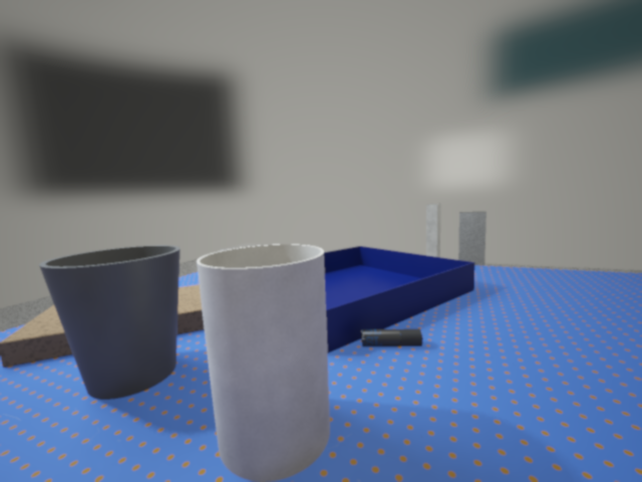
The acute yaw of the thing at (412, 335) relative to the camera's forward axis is 86 deg.
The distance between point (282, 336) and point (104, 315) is 13.3 cm.
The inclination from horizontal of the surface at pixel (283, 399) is 89 deg.
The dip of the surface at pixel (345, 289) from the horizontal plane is 0 deg.
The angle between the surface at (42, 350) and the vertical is 0 deg.
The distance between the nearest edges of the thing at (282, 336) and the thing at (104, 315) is 6.2 cm.
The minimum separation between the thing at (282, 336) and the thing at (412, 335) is 7.4 cm.
